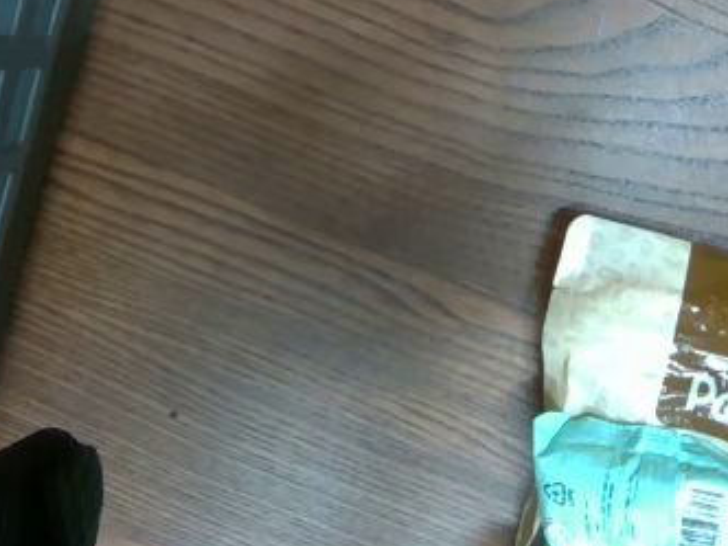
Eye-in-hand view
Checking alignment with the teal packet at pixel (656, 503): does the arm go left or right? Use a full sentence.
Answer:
To bring the tool in line with the teal packet at pixel (656, 503), nudge it right.
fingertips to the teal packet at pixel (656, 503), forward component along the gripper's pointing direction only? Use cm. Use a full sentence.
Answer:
Along the gripper's pointing direction, the teal packet at pixel (656, 503) lies ahead of the fingertips by 10.1 cm.
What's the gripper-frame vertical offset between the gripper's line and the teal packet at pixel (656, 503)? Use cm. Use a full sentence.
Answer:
In the wrist camera image, the vertical offset of the teal packet at pixel (656, 503) from the gripper's pointing line is 11.7 cm down.
